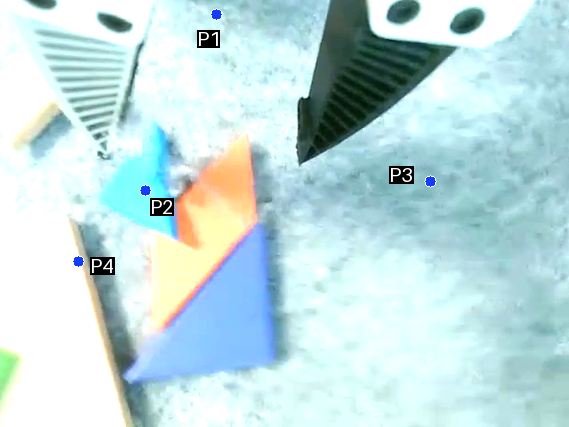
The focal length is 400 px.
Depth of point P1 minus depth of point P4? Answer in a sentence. I'd say 38 mm.
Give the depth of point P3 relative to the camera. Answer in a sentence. It's 166 mm away.
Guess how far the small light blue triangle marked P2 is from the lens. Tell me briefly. 131 mm from the camera.
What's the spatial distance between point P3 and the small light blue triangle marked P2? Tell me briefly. 112 mm
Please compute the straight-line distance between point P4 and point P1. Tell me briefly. About 111 mm.
